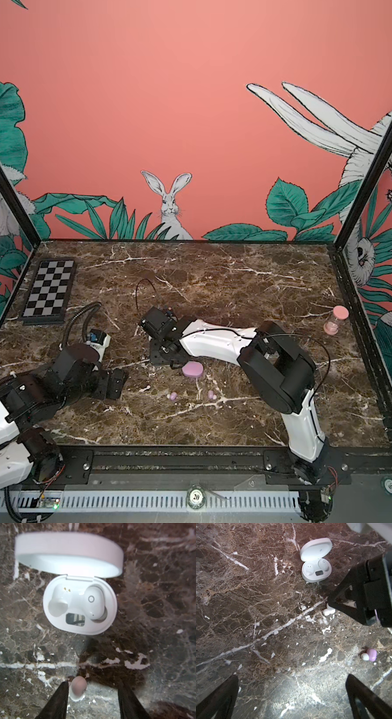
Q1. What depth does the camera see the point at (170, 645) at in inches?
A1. ~3.6 inches

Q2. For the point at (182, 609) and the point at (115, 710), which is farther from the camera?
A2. The point at (115, 710)

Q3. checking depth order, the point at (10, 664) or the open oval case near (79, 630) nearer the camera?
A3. The open oval case near (79, 630)

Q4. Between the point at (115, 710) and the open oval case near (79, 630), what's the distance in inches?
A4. ~3.4 inches

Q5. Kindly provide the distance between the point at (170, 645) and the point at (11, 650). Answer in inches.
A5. ~6.5 inches

